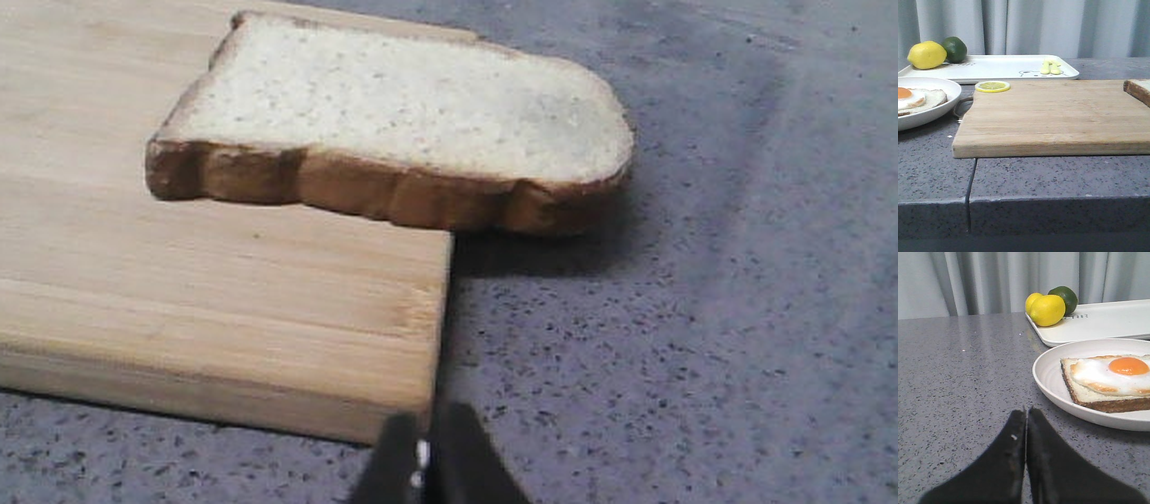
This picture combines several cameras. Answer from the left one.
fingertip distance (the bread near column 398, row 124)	16.4 centimetres
